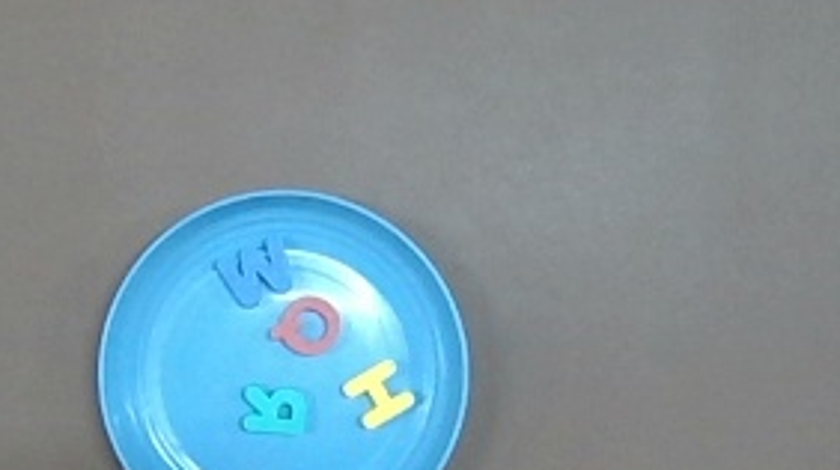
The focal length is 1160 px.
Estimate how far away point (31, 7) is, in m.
0.62
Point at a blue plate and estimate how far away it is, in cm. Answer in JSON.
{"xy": [281, 343], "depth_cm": 63.3}
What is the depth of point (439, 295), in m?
0.62
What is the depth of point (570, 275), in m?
0.64
